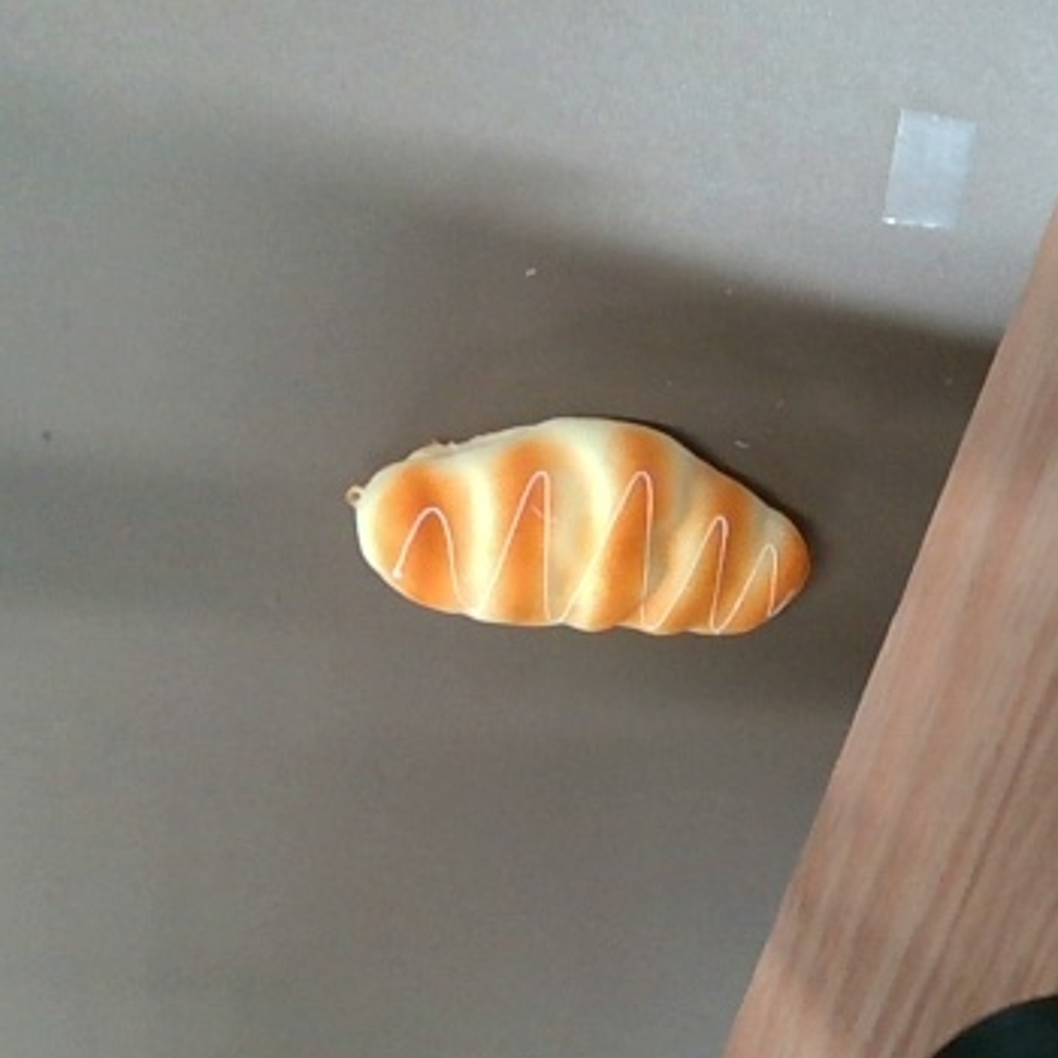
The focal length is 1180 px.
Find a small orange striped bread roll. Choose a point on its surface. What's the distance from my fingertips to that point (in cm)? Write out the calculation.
Where the fingertips would meet: at (569, 1034), depth ≈ 16.3 cm
Small orange striped bread roll: at (563, 521), depth ≈ 31.9 cm
Ahead = object depth - fingertip depth = 31.9 - 16.3 = 15.6 cm
Right of the fingertips ≈ -1.3 cm
Down from the fingertips ≈ -9.0 cm
Straight-line distance = √(ahead² + right² + down²) = √(15.6² + (-1.3)² + (-9.0)²) = 18.1 cm
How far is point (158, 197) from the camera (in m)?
0.294
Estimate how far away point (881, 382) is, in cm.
36.4
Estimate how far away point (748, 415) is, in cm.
35.8
